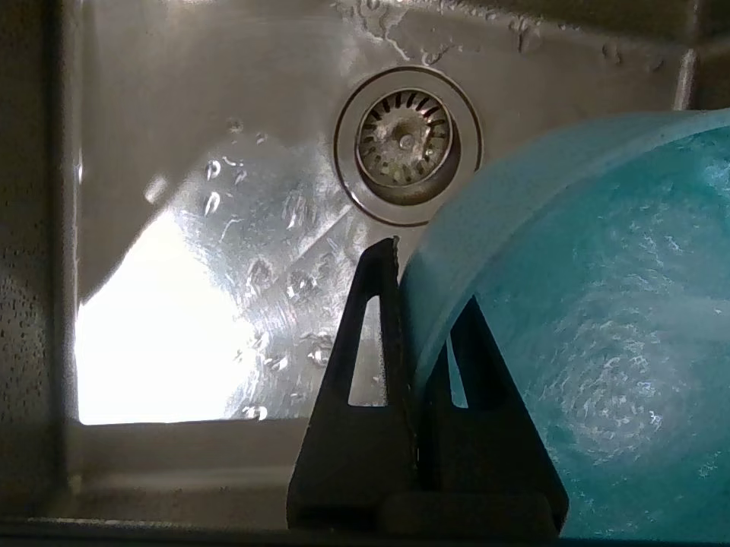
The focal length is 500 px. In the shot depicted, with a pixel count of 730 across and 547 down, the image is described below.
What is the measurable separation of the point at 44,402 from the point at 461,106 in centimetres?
35.3

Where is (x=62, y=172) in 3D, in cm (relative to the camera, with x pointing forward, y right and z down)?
(30.4, -18.8, -6.3)

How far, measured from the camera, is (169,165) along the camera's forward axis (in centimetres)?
32.7

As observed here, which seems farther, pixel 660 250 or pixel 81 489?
pixel 81 489

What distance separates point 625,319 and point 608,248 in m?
0.026

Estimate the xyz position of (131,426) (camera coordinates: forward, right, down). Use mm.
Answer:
(354, -170, 111)

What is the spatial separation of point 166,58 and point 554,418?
30.6 centimetres

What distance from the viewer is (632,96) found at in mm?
416

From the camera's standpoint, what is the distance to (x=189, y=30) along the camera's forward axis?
1.040 feet

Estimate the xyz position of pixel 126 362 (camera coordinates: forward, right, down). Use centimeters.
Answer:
(34.4, -16.8, 6.3)

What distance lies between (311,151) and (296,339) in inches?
5.50

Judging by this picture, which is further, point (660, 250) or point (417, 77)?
point (417, 77)

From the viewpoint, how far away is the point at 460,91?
37.6 cm

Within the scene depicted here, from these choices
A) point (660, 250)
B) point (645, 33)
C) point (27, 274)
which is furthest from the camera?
point (645, 33)

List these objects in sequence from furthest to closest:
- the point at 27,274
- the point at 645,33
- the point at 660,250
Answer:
the point at 645,33
the point at 27,274
the point at 660,250

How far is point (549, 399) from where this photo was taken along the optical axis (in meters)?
0.161

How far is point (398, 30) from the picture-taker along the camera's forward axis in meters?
0.362

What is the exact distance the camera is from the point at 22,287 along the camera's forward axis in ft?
0.881

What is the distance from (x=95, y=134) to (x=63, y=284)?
0.099m

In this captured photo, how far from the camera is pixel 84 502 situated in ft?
1.136

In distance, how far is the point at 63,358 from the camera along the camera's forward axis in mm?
329

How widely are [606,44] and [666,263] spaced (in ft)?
1.069

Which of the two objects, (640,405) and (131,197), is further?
(131,197)
